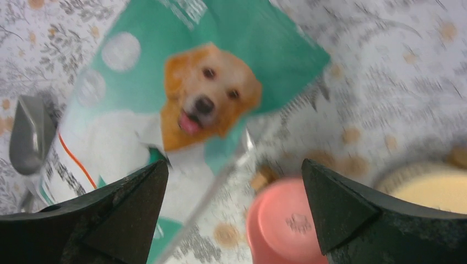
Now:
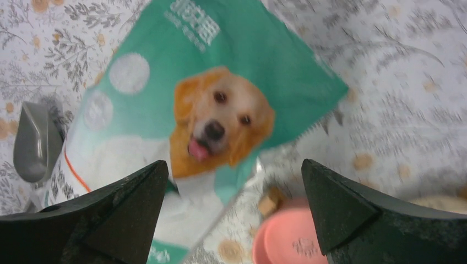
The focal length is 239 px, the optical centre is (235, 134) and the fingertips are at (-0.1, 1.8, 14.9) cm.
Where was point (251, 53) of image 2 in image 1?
[237, 29]
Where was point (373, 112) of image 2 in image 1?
[358, 86]
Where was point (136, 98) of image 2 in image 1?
[127, 73]
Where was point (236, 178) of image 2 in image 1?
[225, 146]
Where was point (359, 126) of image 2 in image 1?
[346, 101]
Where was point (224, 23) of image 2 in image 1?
[211, 1]
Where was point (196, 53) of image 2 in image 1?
[185, 30]
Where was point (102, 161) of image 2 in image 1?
[95, 136]
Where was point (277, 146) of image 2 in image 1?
[266, 120]
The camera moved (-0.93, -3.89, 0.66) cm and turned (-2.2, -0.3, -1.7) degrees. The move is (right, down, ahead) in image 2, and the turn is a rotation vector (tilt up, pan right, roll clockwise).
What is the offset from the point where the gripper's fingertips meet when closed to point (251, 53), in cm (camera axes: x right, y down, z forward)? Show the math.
In image 1: (237, 29)
Lens distortion: small
Corrected for the turn = (237, 29) rotated by (2.2, 0.3, 1.7) degrees = (242, 18)
Disparity in y = 18 − 53 = -35 px
Pixels from centre = 18 − 134 = -116 px
Depth = (focal length × move down − pixels from centre × move ahead) / disparity = (239 × (-3.89) − (-116) × 0.66) / (-35) = (-929.71 − (-76.56)) / (-35) = -853.15 / (-35) = 24.4 cm
Right of the camera = (x − centre x) × depth / focal length = (251 − 235) × 24.4 / 239 = 1.6 cm
Down from the camera = (y − centre y) × depth / focal length = (53 − 134) × 24.4 / 239 = -8.3 cm
From the fingertips = (right, down, depth) − fingertips = (1.6, -8.3, 24.4) − (-0.1, 1.8, 14.9) = (1.7, -10.1, 9.5) cm
Between the fingers? no
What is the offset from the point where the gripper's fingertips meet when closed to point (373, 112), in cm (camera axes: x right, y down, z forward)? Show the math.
In image 1: (358, 86)
Lens distortion: small
Corrected for the turn = (358, 86) rotated by (2.2, 0.3, 1.7) degrees = (362, 80)
Disparity in y = 80 − 112 = -32 px
Pixels from centre = 80 − 134 = -54 px
Depth = (focal length × move down − pixels from centre × move ahead) / disparity = (239 × (-3.89) − (-54) × 0.66) / (-32) = (-929.71 − (-35.64)) / (-32) = -894.07 / (-32) = 27.9 cm
Right of the camera ≈ 16.3 cm
Down from the camera ≈ -2.6 cm
From the fingertips = (right, down, depth) − fingertips = (16.3, -2.6, 27.9) − (-0.1, 1.8, 14.9) = (16.4, -4.4, 13.0) cm
Between the fingers? no
